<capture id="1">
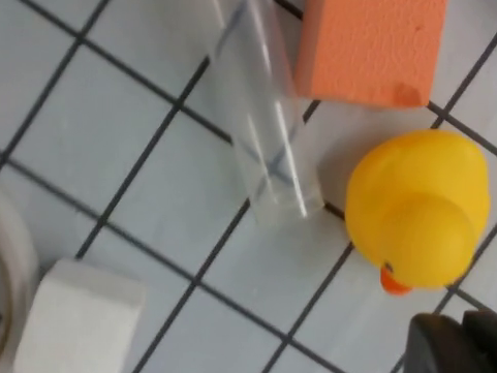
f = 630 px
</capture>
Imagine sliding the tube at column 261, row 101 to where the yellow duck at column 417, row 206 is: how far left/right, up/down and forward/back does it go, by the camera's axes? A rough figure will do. right by 4 cm, then down by 4 cm, then back by 4 cm
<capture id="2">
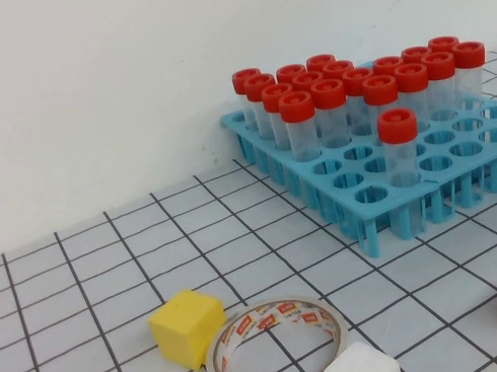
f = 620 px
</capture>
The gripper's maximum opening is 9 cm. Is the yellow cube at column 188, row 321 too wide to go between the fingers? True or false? false
